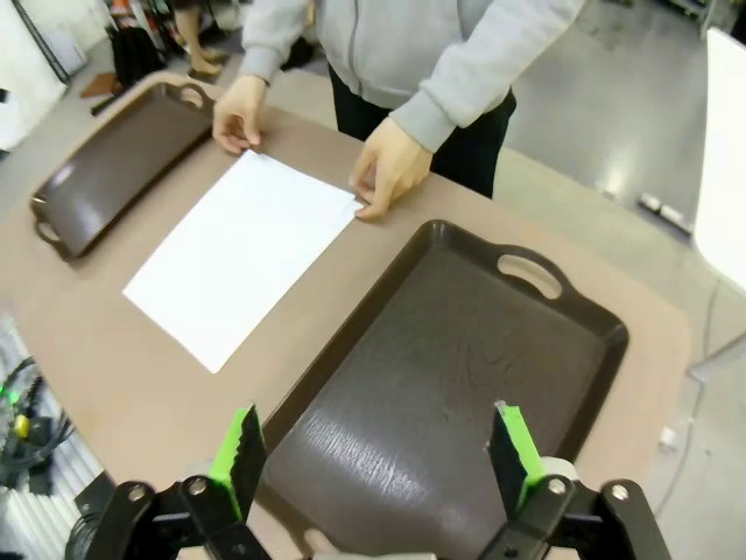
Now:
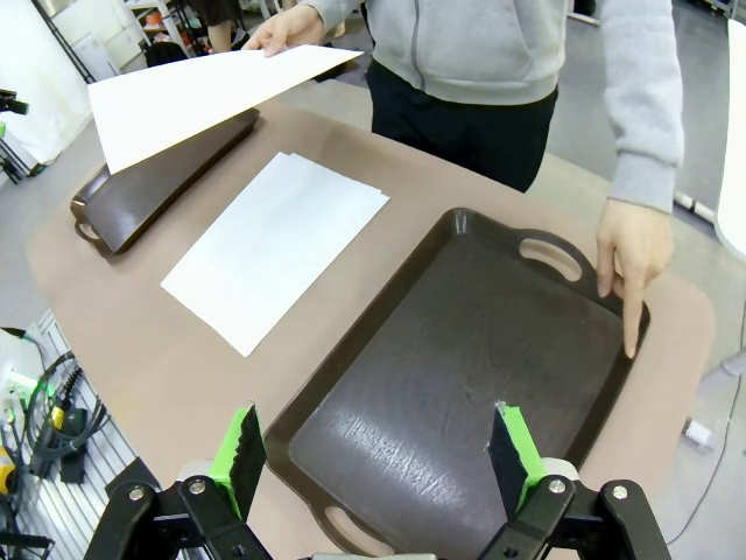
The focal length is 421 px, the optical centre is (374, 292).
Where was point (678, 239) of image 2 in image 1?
[644, 242]
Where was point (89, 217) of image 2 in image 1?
[49, 216]
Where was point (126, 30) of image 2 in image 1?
[93, 14]
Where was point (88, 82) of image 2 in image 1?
[53, 67]
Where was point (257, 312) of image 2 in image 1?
[226, 324]
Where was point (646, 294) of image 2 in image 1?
[624, 313]
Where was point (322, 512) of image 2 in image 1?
[300, 536]
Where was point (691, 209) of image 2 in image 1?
[658, 211]
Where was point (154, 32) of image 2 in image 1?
[121, 16]
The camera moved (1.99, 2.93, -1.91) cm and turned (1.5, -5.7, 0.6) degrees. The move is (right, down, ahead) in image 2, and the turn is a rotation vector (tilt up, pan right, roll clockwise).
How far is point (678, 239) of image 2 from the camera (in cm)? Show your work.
Same point in image 1: (644, 242)
Lens distortion: too large to triangulate
Estimated depth ≈ 142.0 cm
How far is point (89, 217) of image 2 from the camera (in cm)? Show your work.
Same point in image 1: (49, 216)
Lens distortion: too large to triangulate
Estimated depth ≈ 71.4 cm
